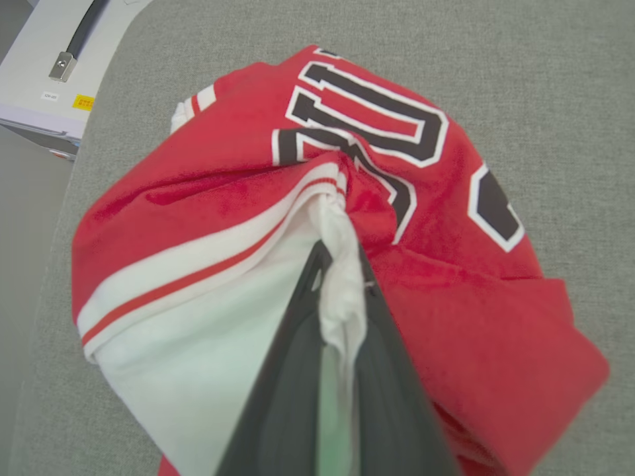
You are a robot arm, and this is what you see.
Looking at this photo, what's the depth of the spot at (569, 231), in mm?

about 144 mm

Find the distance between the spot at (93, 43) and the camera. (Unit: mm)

about 469 mm

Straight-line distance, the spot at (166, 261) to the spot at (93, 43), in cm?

about 54.9 cm

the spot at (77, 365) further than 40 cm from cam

no

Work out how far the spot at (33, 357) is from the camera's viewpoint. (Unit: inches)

about 7.3 in

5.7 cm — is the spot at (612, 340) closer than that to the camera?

no

